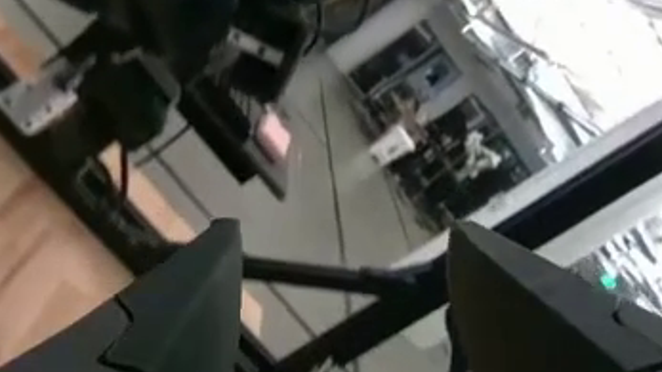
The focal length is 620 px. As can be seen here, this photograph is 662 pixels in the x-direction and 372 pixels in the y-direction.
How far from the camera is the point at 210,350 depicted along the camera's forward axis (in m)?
0.081

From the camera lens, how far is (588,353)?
0.067 metres

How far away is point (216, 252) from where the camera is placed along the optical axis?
0.089 m

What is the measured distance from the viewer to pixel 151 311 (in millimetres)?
70

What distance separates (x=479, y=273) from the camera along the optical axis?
0.093 m
